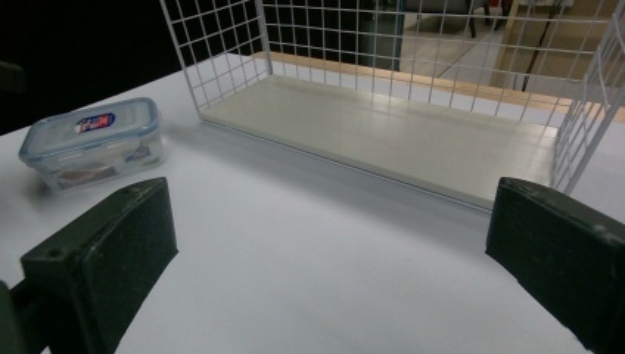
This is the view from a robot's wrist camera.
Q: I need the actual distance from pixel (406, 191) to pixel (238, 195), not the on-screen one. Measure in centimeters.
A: 15.7 cm
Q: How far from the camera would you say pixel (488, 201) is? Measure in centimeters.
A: 25.6 cm
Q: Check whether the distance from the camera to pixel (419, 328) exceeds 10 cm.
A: yes
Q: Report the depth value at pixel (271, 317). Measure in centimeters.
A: 20.4 cm
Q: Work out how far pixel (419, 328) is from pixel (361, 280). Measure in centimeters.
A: 4.6 cm
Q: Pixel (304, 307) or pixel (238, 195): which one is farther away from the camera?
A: pixel (238, 195)
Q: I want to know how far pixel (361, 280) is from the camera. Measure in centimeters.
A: 22.0 cm
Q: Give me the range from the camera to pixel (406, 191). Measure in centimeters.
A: 29.2 cm
